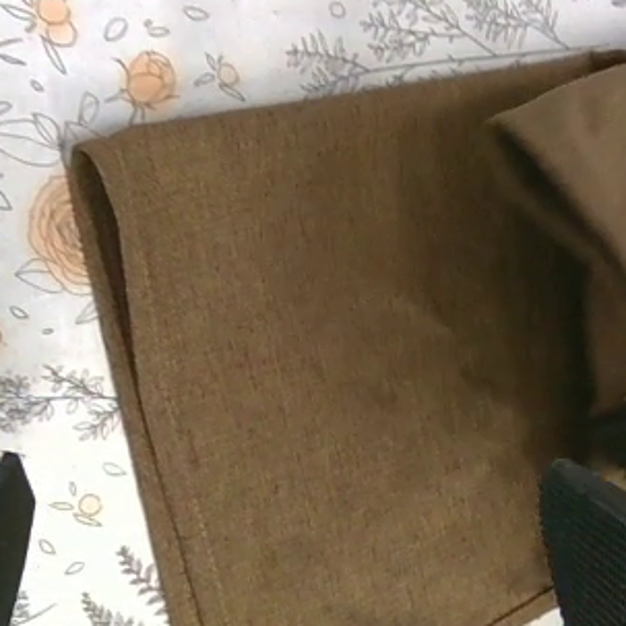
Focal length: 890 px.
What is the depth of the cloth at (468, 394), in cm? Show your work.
Real span ≈ 23.3 cm
Opposite edges: (397, 88), (522, 625)
Apparent span = √((522 − 397)² + (625 − 88)²) = 551 px
Distance = focal length × real span ÷ apparent span = 890 × 23.3 ÷ 551 = 37.6 cm
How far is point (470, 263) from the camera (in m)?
0.366
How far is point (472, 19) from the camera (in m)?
0.371
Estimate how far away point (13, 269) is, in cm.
28.5
